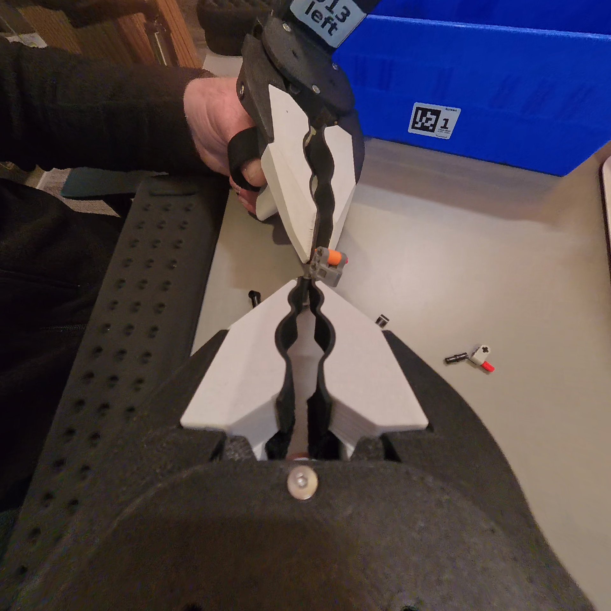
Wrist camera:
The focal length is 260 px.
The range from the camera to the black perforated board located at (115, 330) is 8.8 inches.
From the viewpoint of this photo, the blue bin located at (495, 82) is 7.6 inches away.
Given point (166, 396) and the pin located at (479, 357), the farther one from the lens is the pin located at (479, 357).
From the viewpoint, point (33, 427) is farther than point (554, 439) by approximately 1.4 inches.
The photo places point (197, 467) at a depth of 2.0 inches.
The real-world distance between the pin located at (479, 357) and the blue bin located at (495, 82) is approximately 8.2 inches.
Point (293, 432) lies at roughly 7.9 inches from the camera.
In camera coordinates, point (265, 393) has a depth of 2.8 inches.
